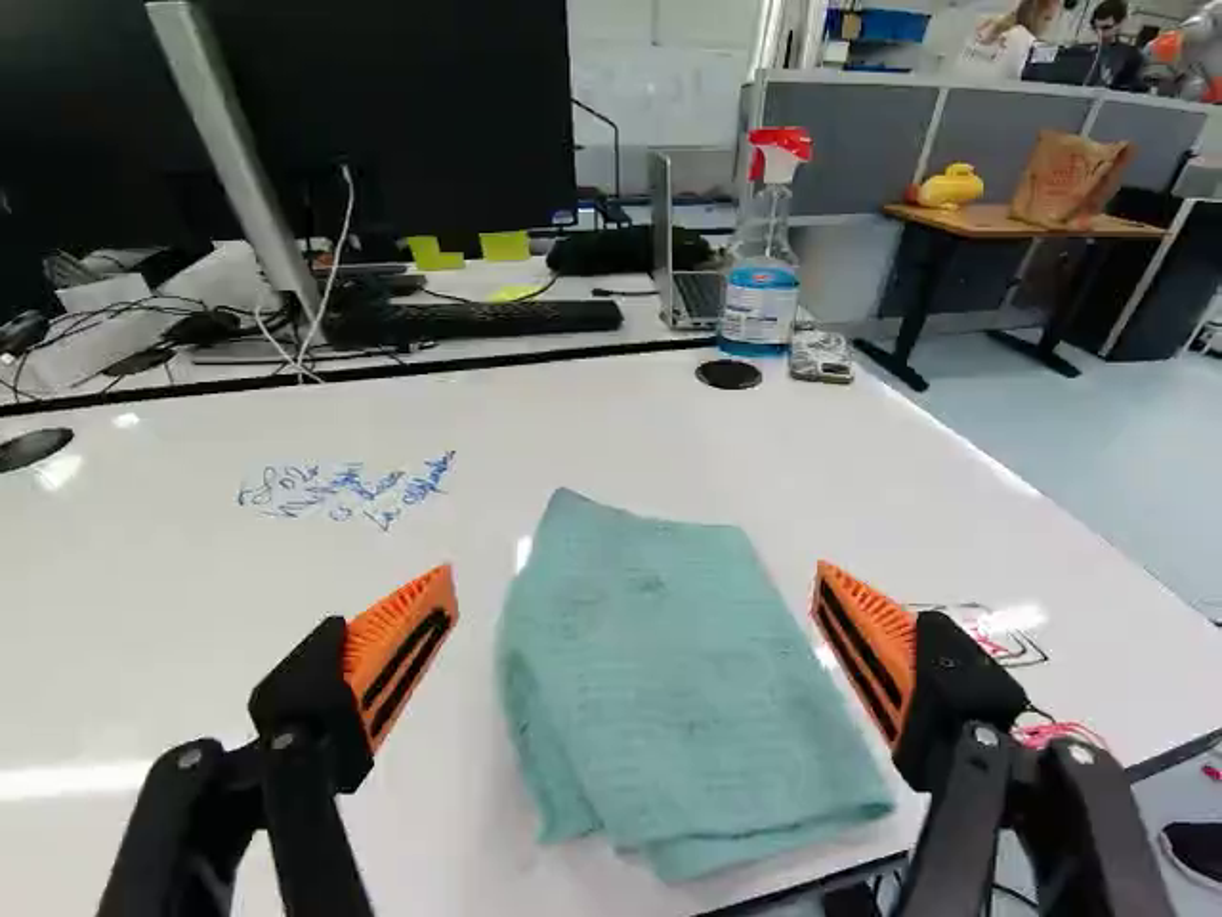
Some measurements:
Q: With respect to the green towel at 680,726, where is the keyboard at 701,291 in depth from the camera: farther or closer?
A: farther
Q: quick one: in the image, would the keyboard at 701,291 go down or up to get to the green towel at 680,726?
A: down
Q: Toward the spray bottle at 760,276, how far does the green towel at 680,726 need to go in each camera direction: left/right, up/down, forward/back? (Unit: mm) Count right and up and forward as positive.
A: +146, +392, +359
